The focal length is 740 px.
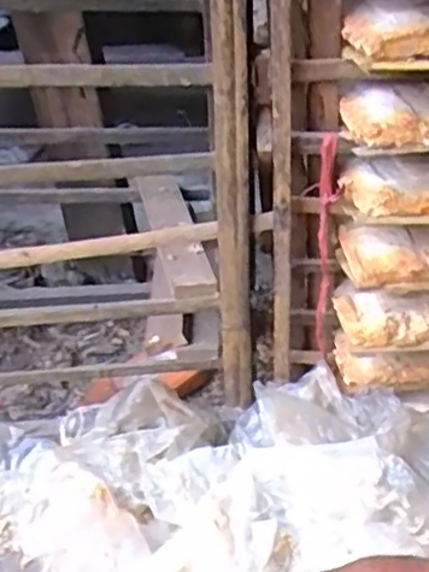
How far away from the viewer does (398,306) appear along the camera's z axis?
889 mm

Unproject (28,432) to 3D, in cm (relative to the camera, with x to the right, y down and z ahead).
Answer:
(-24.6, 19.6, 100.0)

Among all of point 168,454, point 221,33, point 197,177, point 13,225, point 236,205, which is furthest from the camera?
point 13,225

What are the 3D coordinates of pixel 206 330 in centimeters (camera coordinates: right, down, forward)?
(-1.0, 6.0, 98.5)

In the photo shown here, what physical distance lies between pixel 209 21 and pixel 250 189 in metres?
0.18

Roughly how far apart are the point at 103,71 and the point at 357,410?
484 millimetres

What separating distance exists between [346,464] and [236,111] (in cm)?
40.0

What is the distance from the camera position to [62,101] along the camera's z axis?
1.18 metres

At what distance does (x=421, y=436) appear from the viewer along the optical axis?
0.85 meters

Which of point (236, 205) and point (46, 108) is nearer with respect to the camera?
point (236, 205)

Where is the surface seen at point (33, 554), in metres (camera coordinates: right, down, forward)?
(-0.214, 0.317, 0.875)

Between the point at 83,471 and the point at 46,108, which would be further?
the point at 46,108

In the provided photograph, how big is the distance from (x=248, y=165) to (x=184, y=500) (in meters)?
0.39

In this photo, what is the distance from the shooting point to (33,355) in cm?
127.1

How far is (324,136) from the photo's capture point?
0.81 metres

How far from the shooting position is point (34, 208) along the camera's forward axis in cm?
146.0

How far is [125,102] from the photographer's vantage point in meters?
1.60

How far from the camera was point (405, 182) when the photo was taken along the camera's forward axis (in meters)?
0.82

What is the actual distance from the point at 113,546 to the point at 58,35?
29.42 inches

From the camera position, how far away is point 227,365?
0.98 m

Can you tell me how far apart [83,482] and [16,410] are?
12.97 inches

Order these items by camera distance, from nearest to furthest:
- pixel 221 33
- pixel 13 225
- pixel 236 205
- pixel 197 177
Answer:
pixel 221 33
pixel 236 205
pixel 197 177
pixel 13 225
